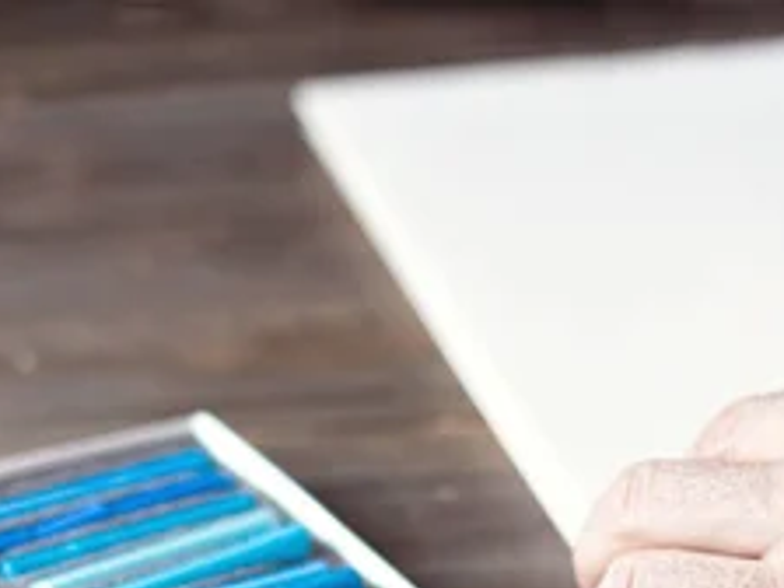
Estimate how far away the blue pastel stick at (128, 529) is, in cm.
123.6
